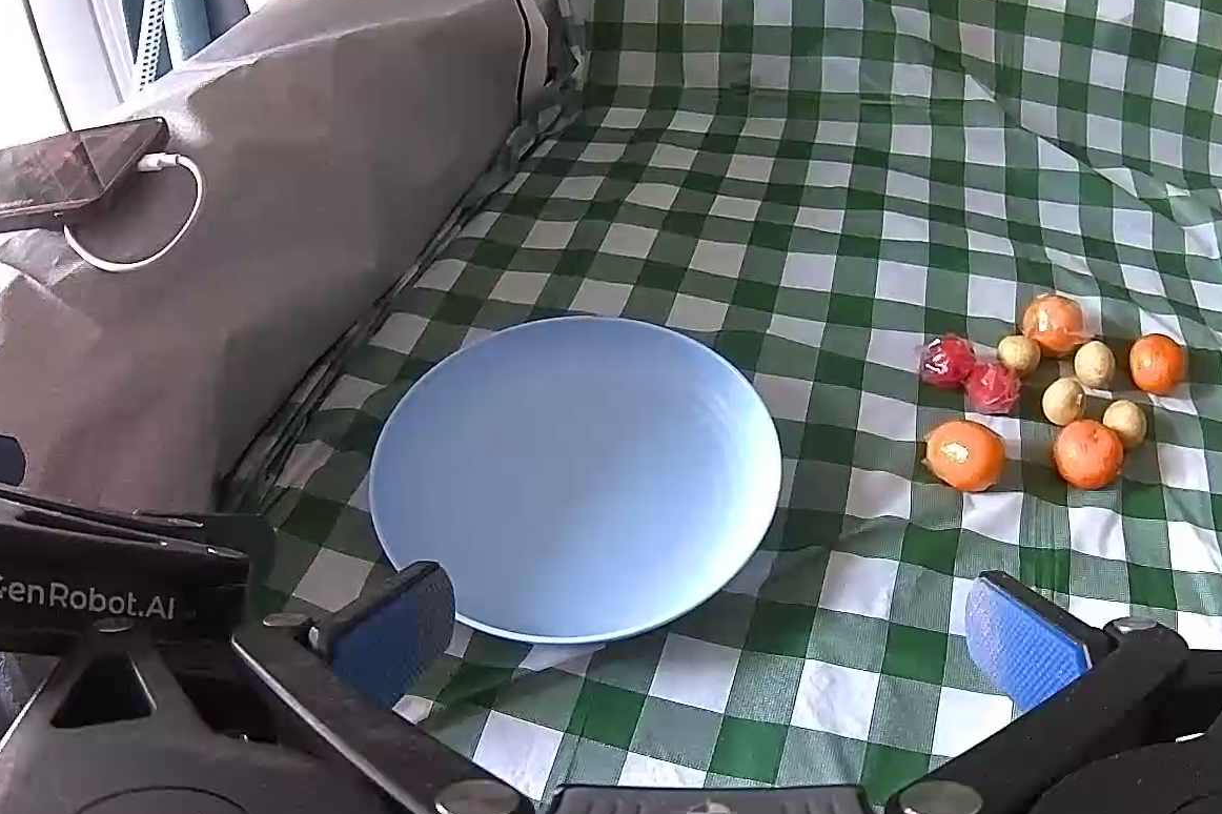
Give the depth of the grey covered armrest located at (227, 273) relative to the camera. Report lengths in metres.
0.322 metres
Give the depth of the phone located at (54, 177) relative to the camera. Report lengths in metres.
0.279 metres
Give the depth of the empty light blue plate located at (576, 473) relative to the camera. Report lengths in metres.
0.375 metres
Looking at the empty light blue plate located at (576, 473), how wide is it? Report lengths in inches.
7.6 inches
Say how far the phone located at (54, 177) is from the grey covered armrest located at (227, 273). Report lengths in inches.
4.7 inches
